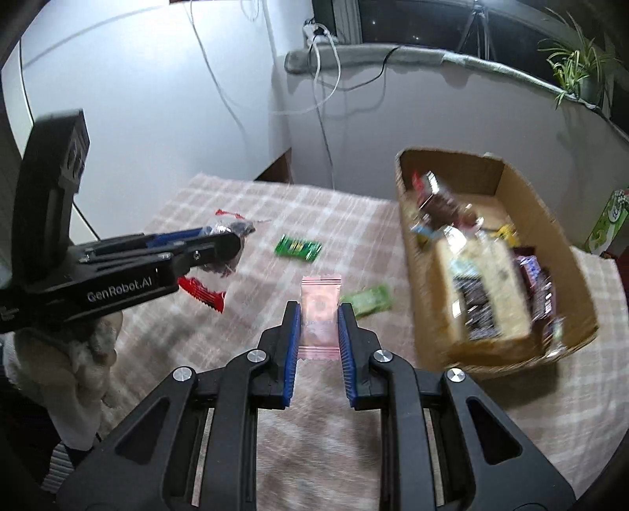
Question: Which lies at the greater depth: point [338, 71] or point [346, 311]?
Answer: Point [338, 71] is the more distant one.

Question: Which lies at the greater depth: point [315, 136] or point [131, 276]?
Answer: Point [315, 136] is the more distant one.

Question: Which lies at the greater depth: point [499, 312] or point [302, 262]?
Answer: Point [302, 262] is the more distant one.

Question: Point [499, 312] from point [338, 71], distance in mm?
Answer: Best guess: 619 mm.

